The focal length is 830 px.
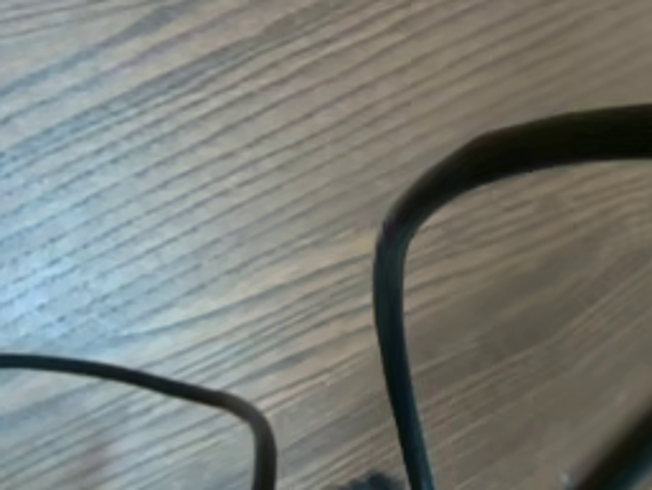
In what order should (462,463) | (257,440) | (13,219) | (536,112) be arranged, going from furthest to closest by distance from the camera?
(536,112), (462,463), (257,440), (13,219)

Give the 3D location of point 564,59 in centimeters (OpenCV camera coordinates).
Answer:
(13.4, -10.4, 45.9)

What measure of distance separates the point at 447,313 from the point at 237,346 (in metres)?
0.11

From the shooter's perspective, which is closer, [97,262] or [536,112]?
[97,262]

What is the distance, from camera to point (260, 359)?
1.172ft

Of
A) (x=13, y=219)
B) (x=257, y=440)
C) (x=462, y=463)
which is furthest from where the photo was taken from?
(x=462, y=463)

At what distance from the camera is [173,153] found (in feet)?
1.18

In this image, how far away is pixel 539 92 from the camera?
1.465 ft

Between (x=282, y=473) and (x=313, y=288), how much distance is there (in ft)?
0.27

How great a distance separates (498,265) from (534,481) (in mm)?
111

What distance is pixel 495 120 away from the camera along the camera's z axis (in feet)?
1.42

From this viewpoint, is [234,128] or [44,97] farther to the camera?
[234,128]

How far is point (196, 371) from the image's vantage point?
34.5cm

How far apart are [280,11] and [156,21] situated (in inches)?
2.29

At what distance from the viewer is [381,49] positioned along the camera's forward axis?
1.345 ft

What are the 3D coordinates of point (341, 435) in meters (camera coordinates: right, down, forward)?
(0.007, 0.085, 0.365)

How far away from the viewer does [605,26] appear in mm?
476

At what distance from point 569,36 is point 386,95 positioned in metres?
0.13

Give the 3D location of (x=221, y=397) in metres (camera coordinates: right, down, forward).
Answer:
(-0.043, 0.064, 0.348)

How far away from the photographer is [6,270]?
1.062 ft

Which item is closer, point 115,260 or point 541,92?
point 115,260

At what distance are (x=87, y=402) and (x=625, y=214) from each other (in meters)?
0.30

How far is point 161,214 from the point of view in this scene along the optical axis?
35.1 centimetres
